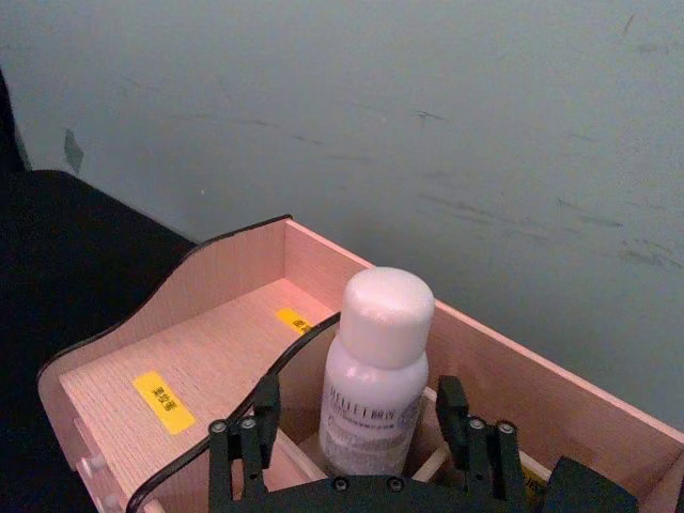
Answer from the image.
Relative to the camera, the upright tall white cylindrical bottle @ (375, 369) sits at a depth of 162 mm.
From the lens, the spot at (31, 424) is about 309 mm away.
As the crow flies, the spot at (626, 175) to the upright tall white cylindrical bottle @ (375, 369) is 198 mm.
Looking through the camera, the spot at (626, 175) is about 245 mm away.
